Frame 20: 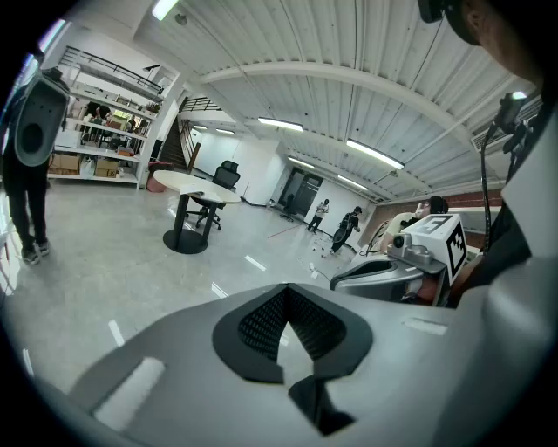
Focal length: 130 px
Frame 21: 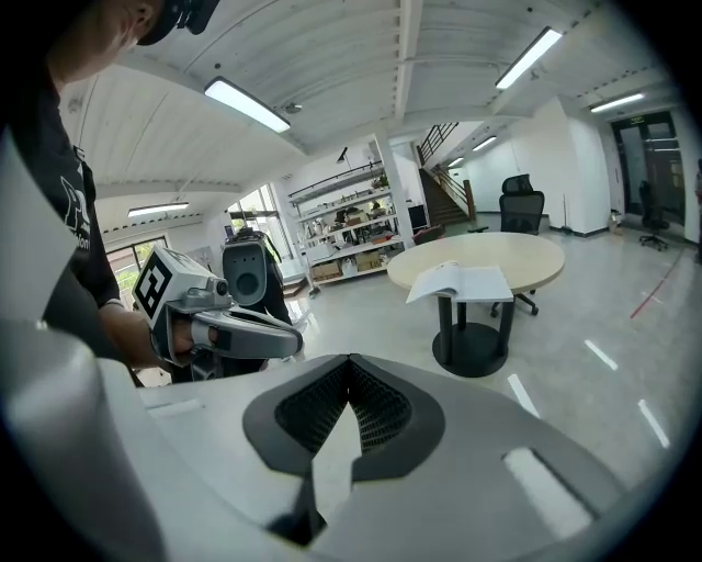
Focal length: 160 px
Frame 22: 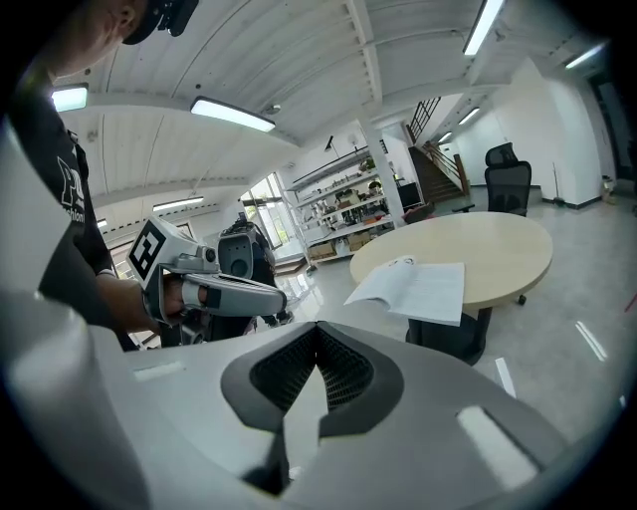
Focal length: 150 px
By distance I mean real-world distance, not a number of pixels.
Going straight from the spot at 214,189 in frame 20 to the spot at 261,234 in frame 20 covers 1.69 m.
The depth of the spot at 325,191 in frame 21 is 3.01 m.
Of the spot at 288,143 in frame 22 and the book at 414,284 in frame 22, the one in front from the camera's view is the book at 414,284 in frame 22.
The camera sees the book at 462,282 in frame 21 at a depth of 0.53 m.
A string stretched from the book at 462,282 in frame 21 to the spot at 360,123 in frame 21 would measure 3.47 m.
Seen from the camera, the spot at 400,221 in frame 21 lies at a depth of 2.84 m.
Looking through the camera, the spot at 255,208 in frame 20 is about 5.02 m away.
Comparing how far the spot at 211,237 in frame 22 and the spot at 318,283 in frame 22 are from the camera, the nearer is the spot at 318,283 in frame 22.
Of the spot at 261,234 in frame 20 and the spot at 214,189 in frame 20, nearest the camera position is the spot at 214,189 in frame 20.
